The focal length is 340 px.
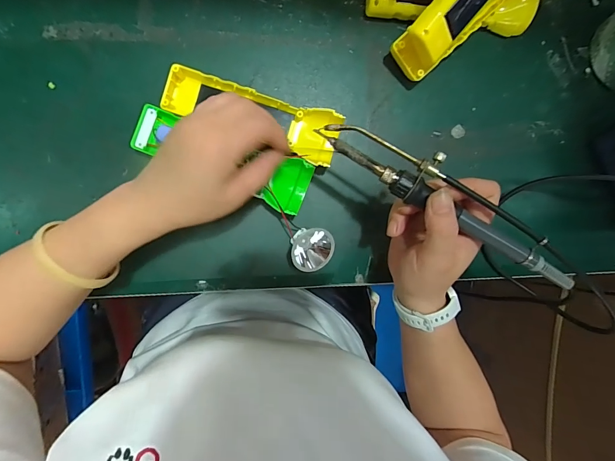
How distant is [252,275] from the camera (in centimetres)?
34.0

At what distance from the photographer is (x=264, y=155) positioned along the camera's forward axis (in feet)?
0.866

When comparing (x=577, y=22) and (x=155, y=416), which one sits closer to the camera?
(x=155, y=416)

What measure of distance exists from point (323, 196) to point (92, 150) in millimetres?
224

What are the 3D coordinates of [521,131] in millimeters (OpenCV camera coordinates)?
(229, -106, 358)

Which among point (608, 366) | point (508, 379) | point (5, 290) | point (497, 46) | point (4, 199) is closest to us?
point (5, 290)

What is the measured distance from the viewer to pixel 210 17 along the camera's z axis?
319 millimetres

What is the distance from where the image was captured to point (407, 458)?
0.716ft

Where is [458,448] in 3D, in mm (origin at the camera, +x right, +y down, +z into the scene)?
(138, 200, 307)

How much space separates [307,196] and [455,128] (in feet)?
0.561

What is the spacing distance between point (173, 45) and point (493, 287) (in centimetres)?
75.8

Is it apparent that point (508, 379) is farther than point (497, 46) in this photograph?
Yes

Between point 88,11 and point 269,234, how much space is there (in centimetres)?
26.4

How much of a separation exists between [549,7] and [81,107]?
18.92 inches

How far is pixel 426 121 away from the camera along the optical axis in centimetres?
34.6

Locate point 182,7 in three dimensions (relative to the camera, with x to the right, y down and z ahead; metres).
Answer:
(-0.117, -0.210, 0.316)

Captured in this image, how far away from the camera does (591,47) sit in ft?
1.174

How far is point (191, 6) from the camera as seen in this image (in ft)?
1.039

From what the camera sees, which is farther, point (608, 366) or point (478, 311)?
point (478, 311)

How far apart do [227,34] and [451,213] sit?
0.868ft

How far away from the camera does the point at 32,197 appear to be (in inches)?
12.42

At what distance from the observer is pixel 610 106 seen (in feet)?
1.184

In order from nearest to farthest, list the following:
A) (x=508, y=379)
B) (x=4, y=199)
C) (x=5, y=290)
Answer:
(x=5, y=290)
(x=4, y=199)
(x=508, y=379)
